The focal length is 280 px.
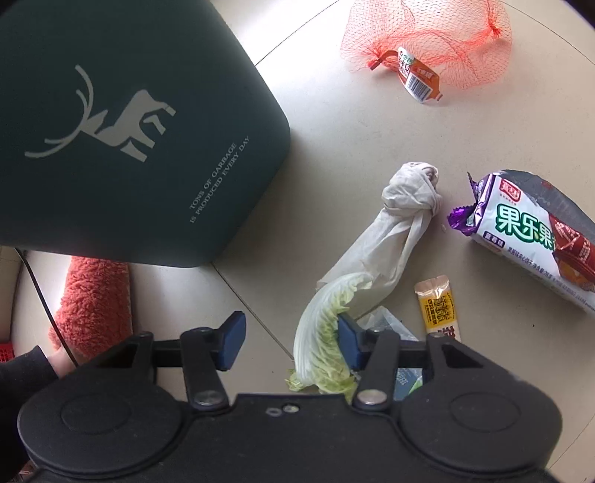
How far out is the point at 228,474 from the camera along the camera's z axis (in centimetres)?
3.5

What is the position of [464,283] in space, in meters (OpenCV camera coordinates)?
(0.141, 0.025, 0.193)

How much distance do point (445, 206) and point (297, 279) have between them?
0.482 ft

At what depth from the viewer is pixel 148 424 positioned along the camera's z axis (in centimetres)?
4.3

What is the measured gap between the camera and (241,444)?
43mm

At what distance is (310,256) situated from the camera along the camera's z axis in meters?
0.24

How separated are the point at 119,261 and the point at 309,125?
0.22 m

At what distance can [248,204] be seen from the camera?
25.7 cm

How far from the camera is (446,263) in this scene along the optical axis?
20.1 centimetres

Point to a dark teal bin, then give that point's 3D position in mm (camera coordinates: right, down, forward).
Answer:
(122, 122), at (-87, -67, 110)

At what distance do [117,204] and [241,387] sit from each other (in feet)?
0.67

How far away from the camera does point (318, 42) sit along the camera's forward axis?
28.2 cm

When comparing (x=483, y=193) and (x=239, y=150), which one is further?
(x=239, y=150)

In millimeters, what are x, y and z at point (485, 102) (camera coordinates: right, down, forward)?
(199, -155, 199)

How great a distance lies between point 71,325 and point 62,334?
0.02 meters

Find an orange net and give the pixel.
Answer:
(428,41)

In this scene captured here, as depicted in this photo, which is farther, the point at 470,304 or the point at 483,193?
the point at 470,304

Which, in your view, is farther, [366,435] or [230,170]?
[230,170]

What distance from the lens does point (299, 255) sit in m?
0.25
